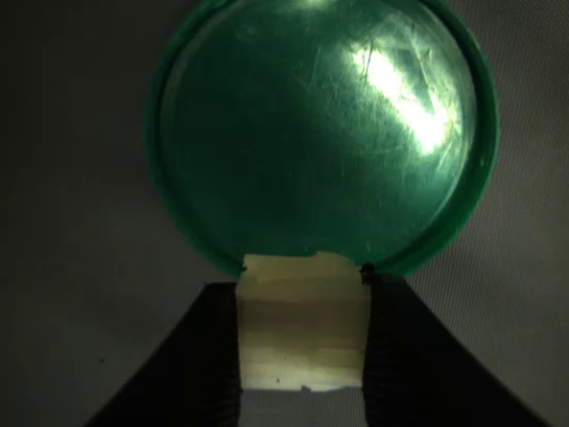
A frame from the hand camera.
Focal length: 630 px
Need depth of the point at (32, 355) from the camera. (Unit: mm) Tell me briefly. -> The camera sees the point at (32, 355) at a depth of 191 millimeters.
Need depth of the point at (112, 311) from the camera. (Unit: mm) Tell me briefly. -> The camera sees the point at (112, 311) at a depth of 184 millimeters.
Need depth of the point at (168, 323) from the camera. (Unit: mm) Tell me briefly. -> The camera sees the point at (168, 323) at a depth of 182 millimeters.
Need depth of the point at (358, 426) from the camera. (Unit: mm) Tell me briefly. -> The camera sees the point at (358, 426) at a depth of 193 millimeters.
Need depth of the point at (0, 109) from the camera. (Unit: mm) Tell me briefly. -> The camera sees the point at (0, 109) at a depth of 158 millimeters.
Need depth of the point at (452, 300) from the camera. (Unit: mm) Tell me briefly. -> The camera sees the point at (452, 300) at a depth of 175 millimeters.
